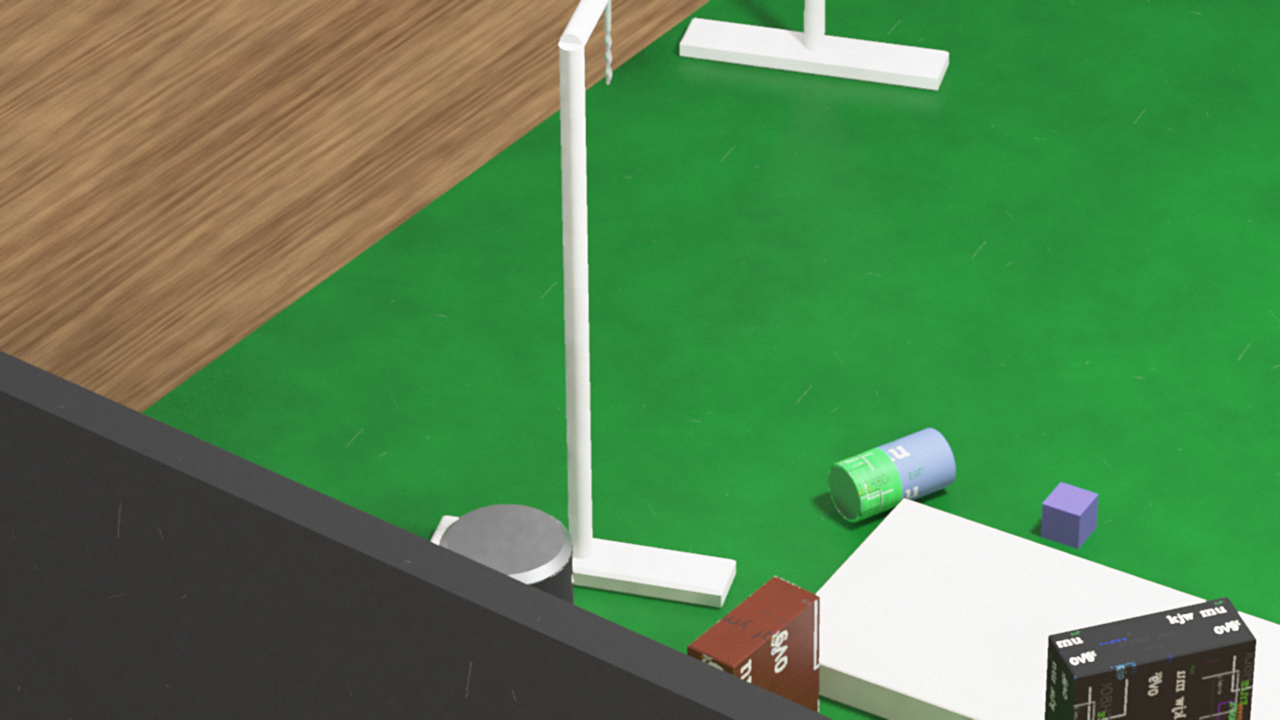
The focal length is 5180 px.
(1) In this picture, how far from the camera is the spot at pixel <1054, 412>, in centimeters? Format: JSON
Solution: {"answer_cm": 284}
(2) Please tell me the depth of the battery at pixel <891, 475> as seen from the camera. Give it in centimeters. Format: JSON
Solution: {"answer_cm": 275}
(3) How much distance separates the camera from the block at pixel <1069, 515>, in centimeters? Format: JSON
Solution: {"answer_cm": 273}
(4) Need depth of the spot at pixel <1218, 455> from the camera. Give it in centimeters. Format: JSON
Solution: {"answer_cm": 280}
